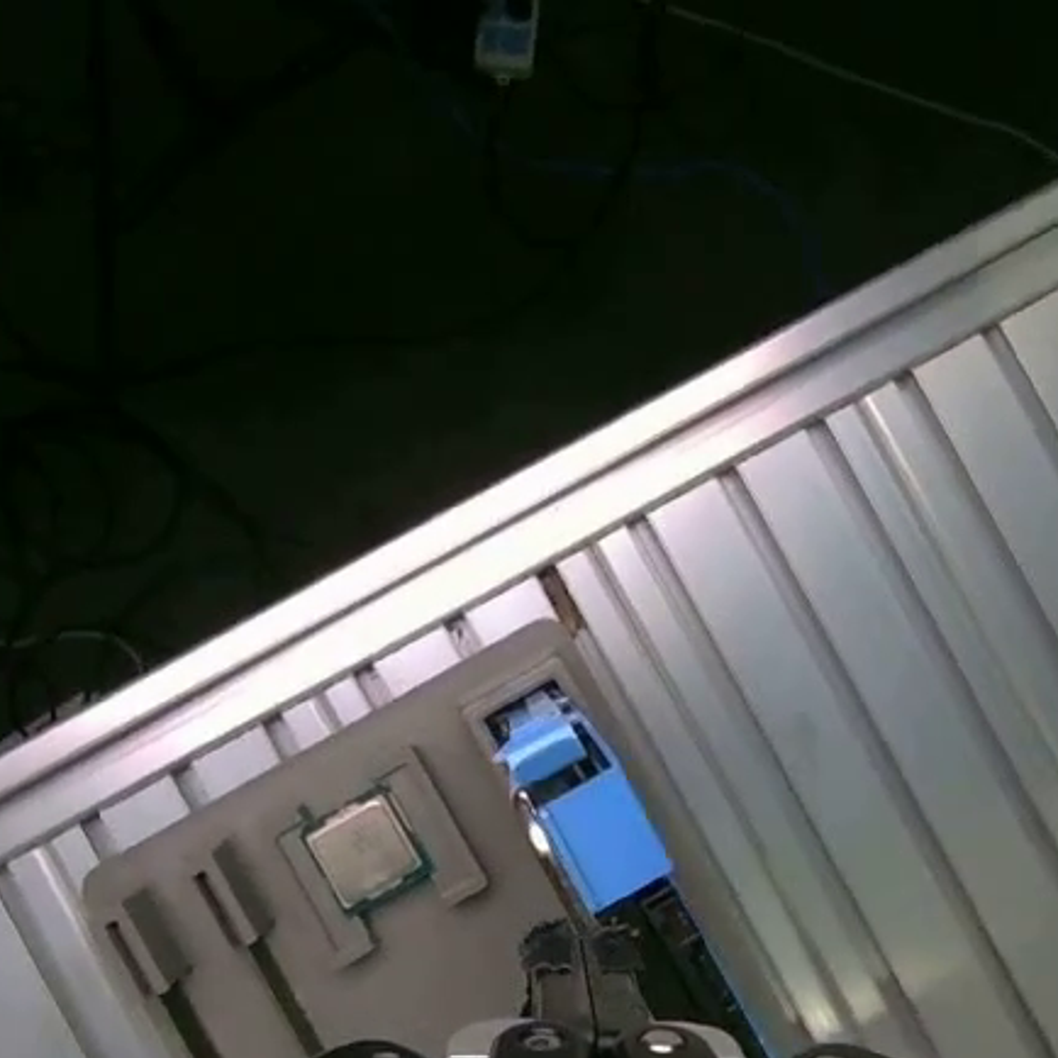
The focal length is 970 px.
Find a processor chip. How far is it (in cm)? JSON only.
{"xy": [366, 854], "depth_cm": 34.9}
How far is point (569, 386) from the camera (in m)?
1.206
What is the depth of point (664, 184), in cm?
121.2
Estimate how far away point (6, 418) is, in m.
1.195
